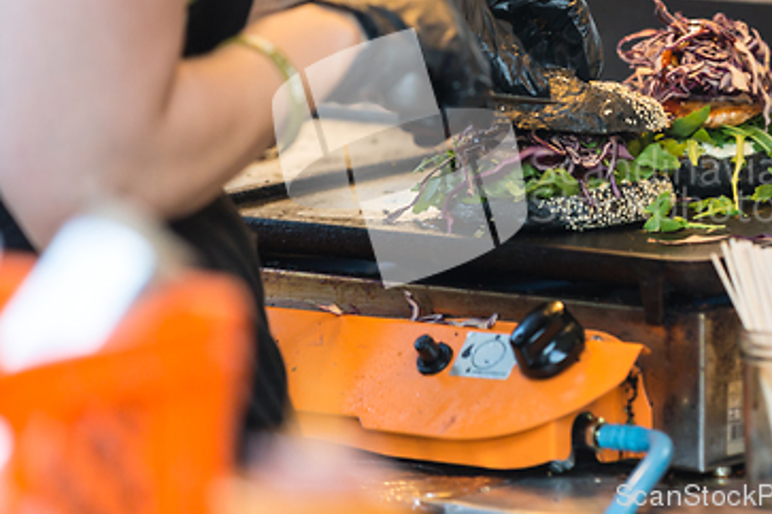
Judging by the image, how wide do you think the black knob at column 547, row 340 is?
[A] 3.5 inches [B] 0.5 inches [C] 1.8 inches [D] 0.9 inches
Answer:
[C]
